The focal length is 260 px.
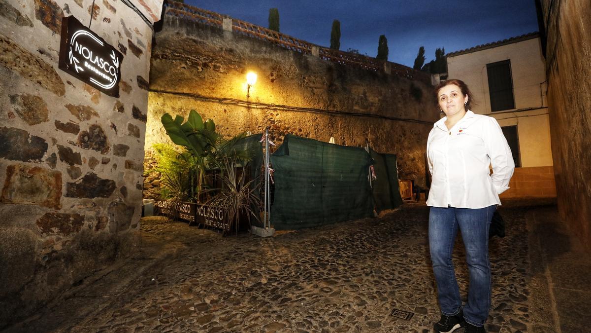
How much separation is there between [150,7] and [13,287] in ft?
11.4

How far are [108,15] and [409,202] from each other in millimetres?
9907

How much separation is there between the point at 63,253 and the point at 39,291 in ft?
1.14

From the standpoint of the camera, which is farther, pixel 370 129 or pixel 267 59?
pixel 370 129

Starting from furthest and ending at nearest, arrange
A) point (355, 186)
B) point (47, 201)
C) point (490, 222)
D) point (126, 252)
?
point (355, 186) → point (126, 252) → point (47, 201) → point (490, 222)

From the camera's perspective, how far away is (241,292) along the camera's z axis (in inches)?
95.3

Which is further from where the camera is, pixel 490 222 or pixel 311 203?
pixel 311 203

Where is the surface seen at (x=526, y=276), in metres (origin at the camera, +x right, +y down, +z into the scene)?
(2.26, 1.07, 2.56)

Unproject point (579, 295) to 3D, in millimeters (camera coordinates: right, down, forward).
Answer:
(2281, 1035, 2098)

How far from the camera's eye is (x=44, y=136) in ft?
7.33

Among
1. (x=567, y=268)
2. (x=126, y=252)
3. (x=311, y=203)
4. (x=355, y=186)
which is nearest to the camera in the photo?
(x=567, y=268)

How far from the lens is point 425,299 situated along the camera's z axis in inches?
86.0

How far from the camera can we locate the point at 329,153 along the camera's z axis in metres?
5.62

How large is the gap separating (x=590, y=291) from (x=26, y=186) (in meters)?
4.65

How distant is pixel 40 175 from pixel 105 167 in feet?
2.45

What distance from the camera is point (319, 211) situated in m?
5.39

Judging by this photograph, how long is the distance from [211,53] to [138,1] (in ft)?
19.6

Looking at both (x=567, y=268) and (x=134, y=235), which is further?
(x=134, y=235)

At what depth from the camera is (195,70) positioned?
28.7 ft

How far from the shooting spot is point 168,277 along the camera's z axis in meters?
2.79

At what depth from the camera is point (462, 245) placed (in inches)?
148

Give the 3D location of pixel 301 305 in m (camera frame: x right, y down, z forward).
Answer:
(0.05, 1.14, 2.15)

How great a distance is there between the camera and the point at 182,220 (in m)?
6.18
